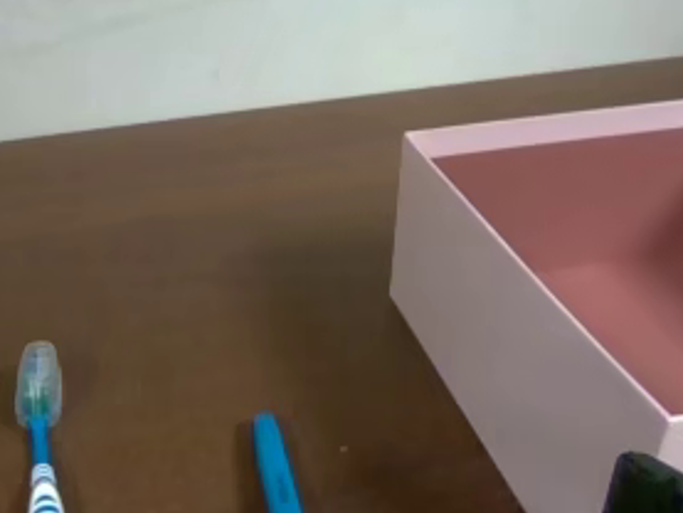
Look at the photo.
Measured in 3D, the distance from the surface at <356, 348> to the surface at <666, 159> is 7.3 in.
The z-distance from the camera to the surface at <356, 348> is 15.4 in.
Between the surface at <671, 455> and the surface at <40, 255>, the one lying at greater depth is the surface at <40, 255>.
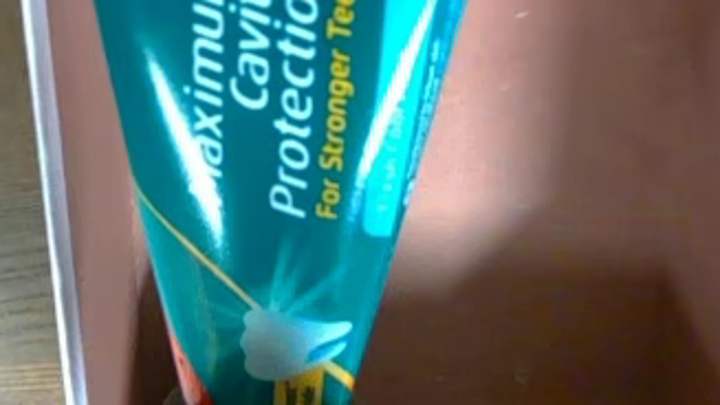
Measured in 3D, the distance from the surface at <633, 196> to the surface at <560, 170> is 1.1 in.
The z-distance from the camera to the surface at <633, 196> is 10.3 in.
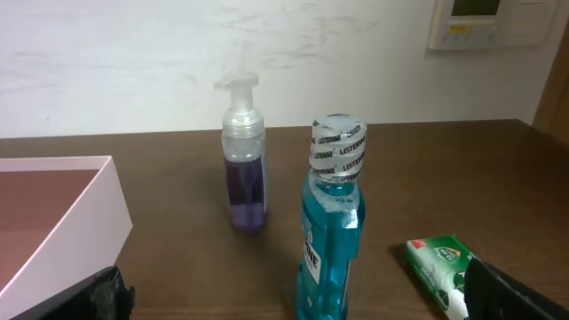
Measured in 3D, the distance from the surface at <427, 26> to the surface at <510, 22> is 5.9 in.
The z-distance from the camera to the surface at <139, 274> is 12.3 in.
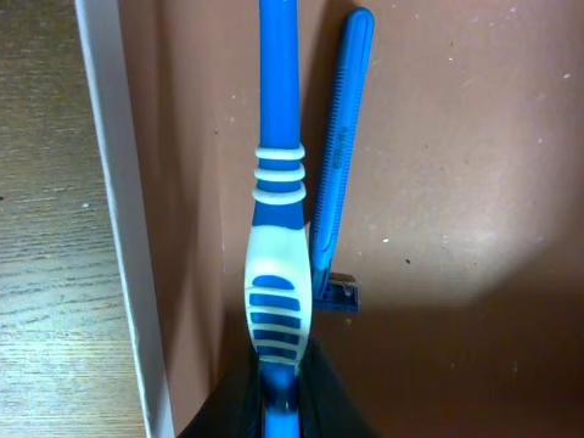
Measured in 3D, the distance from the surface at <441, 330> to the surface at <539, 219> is 2.5 in.
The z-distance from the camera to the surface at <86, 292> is 7.0 in.
